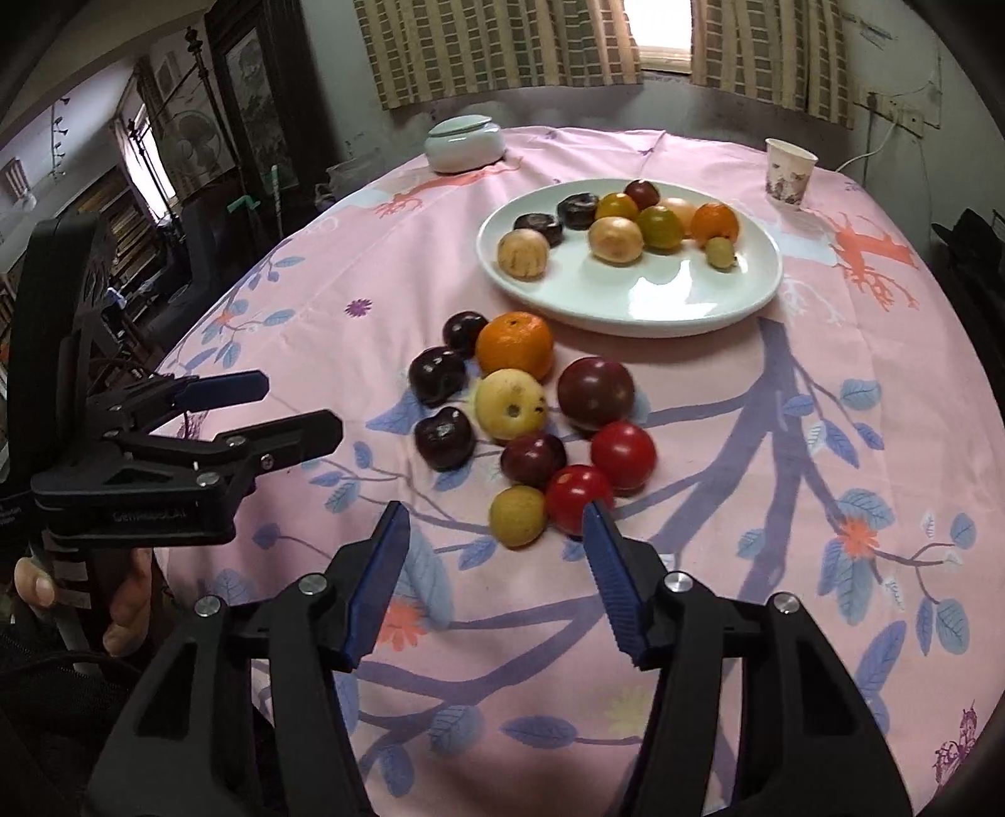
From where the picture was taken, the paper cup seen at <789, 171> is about thirty centimetres away.
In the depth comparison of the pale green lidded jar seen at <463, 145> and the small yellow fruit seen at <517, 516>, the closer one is the small yellow fruit.
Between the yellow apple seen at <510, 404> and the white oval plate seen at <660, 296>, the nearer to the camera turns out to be the yellow apple.
